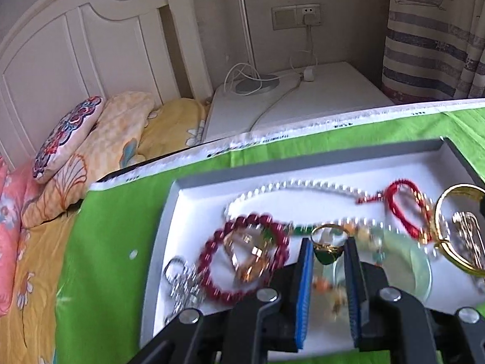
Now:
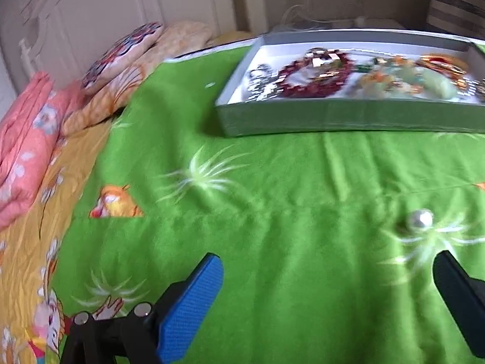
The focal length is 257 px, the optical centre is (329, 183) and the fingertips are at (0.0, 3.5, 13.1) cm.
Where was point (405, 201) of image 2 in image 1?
out of view
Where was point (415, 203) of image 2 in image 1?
out of view
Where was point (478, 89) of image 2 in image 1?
[459, 236]
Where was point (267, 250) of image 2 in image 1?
out of view
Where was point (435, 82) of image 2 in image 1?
[401, 249]
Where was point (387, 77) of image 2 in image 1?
[332, 289]
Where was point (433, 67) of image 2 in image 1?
[397, 208]
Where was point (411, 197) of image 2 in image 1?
out of view
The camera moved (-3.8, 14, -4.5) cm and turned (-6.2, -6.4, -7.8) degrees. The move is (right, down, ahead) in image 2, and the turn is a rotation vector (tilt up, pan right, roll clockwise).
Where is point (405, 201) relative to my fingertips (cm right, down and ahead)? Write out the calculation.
Match in image 1: out of view, so can't triangulate
Estimated depth ≈ 15.5 cm
Right of the camera = (x - centre x) × depth / focal length = (405 - 329) × 15.5 / 257 = 4.6 cm
Down from the camera = (y - centre y) × depth / focal length = (201 - 183) × 15.5 / 257 = 1.1 cm
Offset = (right, down, depth) - fingertips = (4.6, 1.1, 15.5) - (0.0, 3.5, 13.1) = (4.6, -2.4, 2.4) cm
Between the fingers? no
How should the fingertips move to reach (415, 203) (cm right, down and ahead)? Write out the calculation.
Match in image 1: out of view, so can't triangulate
Estimated depth ≈ 15.3 cm
Right of the camera ≈ 5.4 cm
Down from the camera ≈ 1.3 cm
Offset = (right, down, depth) - fingertips = (5.4, 1.3, 15.3) - (0.0, 3.5, 13.1) = (5.4, -2.2, 2.2) cm
Between the fingers? no
